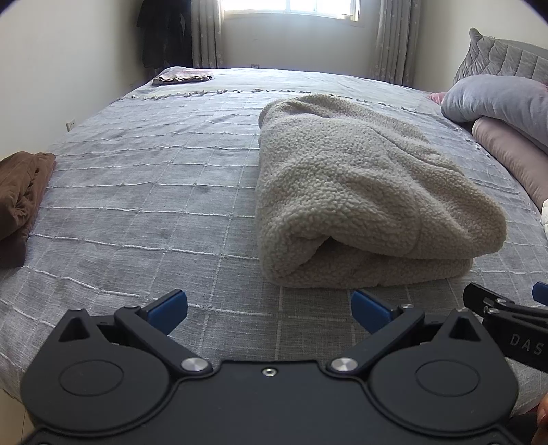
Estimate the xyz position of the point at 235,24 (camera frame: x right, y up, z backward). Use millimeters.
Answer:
(-311, 2006, -1849)

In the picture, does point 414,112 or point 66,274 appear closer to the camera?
point 66,274

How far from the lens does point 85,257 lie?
0.907ft

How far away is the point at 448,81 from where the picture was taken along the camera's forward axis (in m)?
1.455

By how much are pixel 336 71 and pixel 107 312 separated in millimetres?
2684

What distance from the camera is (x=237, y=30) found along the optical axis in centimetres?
189.2

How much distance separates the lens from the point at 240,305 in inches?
9.66

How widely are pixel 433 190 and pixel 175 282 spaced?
0.995 feet

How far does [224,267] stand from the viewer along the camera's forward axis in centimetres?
27.9

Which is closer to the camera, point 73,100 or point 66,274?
point 66,274

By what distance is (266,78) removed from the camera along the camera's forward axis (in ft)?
3.516

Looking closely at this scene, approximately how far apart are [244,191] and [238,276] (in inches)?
6.18

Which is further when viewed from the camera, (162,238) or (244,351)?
(162,238)

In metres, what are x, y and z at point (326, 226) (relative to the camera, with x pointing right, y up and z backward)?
(0.044, 0.003, -0.185)

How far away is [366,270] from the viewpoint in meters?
0.244

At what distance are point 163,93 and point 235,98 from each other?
372 mm

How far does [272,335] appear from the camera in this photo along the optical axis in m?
0.222

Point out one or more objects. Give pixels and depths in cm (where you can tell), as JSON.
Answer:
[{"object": "brown garment", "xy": [21, 192]}, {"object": "beige fleece garment", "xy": [360, 192], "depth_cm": 20.2}, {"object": "grey bedspread", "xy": [154, 192], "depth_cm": 37.9}, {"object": "small folded cloth", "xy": [182, 75], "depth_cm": 108.9}]
